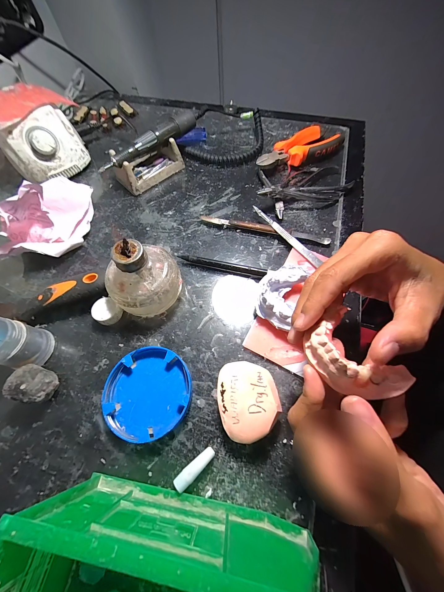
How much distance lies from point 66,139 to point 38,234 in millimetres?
176

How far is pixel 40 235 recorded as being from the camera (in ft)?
0.911

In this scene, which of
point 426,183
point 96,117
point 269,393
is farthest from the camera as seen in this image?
point 426,183

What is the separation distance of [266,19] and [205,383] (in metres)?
0.723

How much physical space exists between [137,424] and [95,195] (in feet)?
1.110

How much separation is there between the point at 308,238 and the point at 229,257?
0.105m

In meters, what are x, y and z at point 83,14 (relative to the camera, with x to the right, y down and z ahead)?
(-0.272, -0.554, 0.439)

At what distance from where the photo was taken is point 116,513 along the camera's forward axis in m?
0.147

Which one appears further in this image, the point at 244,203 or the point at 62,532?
the point at 244,203

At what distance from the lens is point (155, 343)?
0.789 feet

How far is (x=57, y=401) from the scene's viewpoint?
0.218m

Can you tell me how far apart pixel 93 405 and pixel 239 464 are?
0.481 feet

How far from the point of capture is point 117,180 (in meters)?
0.363

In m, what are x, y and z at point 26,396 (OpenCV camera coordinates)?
(-0.171, 0.088, 0.194)

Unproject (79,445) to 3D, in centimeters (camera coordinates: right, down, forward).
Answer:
(-12.9, 13.5, 20.2)

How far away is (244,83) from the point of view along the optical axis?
2.266 feet

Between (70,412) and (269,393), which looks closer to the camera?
(269,393)

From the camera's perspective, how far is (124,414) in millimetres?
208

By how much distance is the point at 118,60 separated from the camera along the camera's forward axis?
488mm

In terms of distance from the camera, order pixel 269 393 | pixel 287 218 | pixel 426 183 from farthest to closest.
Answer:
1. pixel 426 183
2. pixel 287 218
3. pixel 269 393

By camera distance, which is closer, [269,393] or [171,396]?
[269,393]

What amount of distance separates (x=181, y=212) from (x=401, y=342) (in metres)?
0.297

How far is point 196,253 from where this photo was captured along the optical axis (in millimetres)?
294
